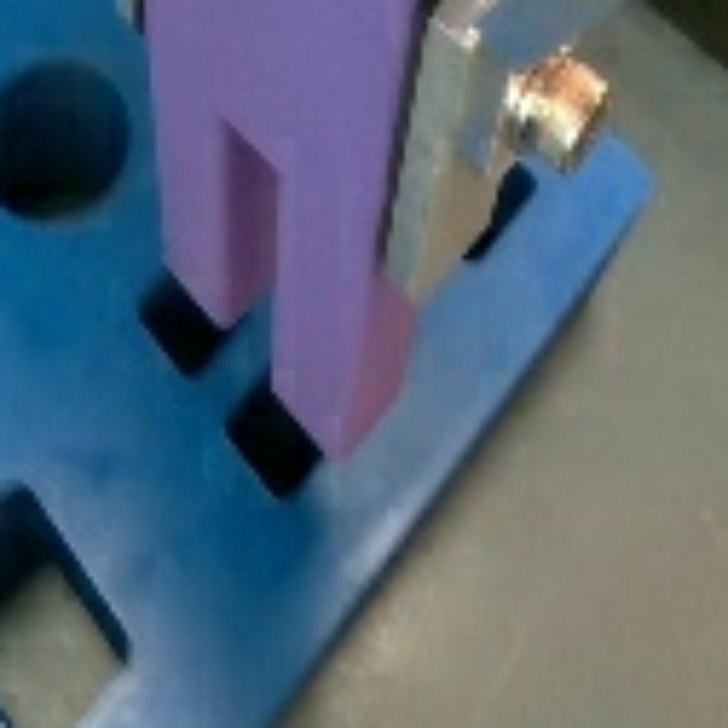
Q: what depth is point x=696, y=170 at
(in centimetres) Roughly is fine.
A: About 34 centimetres.
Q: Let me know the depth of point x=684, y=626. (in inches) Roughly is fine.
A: About 11 inches.
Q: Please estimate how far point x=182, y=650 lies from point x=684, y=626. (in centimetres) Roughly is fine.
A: About 15 centimetres.
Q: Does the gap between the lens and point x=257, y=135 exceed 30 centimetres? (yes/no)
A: No.
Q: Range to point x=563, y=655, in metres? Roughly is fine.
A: About 0.27 metres.
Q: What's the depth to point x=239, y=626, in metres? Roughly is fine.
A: About 0.21 metres.
